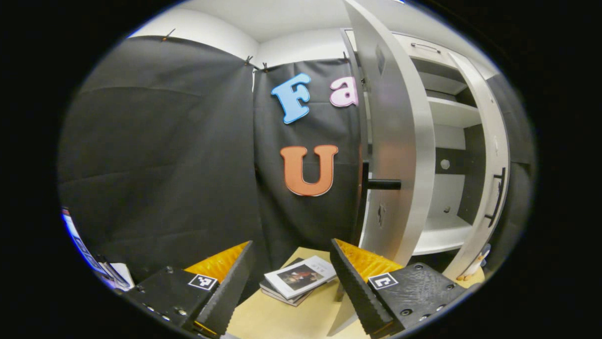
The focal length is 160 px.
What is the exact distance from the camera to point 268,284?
0.47 meters

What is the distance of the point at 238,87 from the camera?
30.84 inches

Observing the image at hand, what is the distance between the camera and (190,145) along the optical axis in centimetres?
58.0

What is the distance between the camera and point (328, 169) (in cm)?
87.8

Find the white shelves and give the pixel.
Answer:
[441,235]

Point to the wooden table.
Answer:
(276, 325)

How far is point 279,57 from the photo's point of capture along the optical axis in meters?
0.95

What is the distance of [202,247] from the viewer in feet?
1.92

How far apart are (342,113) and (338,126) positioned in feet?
0.30

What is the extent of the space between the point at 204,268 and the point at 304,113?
95.7 cm

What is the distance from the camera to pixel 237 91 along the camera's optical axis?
2.565 feet

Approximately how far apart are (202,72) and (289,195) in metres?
0.96

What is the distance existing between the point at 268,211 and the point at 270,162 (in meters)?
0.36

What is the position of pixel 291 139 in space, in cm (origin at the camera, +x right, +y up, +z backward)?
(-5.7, 20.6, -93.4)

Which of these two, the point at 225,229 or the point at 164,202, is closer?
the point at 164,202

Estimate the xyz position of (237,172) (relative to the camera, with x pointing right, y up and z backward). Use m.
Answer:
(-0.343, -0.020, -0.805)

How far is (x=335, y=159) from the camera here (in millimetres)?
874

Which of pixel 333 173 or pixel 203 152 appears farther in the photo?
pixel 333 173

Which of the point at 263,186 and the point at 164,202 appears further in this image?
the point at 263,186
